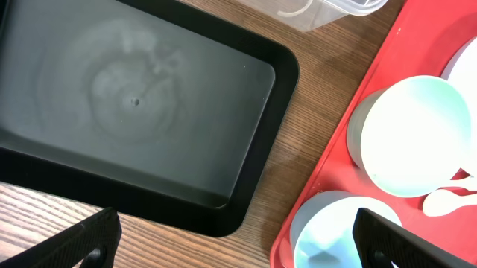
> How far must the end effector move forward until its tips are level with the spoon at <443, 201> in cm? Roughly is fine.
16 centimetres
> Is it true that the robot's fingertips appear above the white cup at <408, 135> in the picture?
no
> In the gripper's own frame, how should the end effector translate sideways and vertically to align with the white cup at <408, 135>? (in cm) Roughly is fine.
19 centimetres to the right, 5 centimetres down
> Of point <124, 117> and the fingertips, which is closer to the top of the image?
point <124, 117>
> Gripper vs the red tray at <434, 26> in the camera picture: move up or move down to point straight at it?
up
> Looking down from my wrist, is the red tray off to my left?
no
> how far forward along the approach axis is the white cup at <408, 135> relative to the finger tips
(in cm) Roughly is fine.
18 centimetres
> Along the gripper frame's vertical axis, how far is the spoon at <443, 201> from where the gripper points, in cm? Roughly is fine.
13 centimetres down
